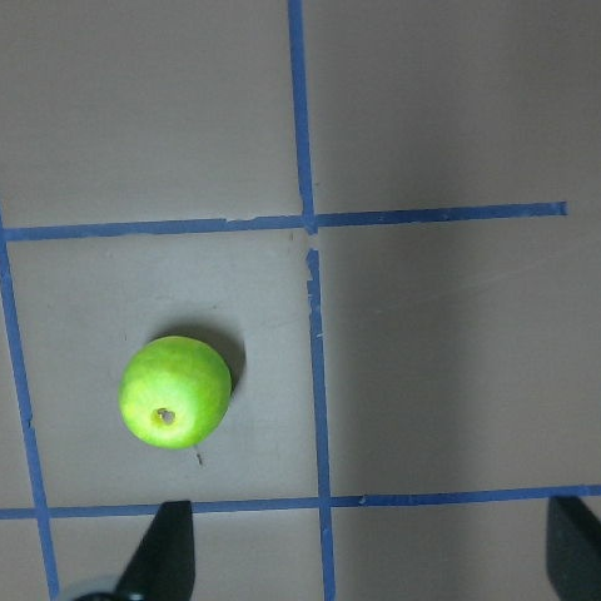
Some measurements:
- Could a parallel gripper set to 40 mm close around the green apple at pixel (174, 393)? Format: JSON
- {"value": false}
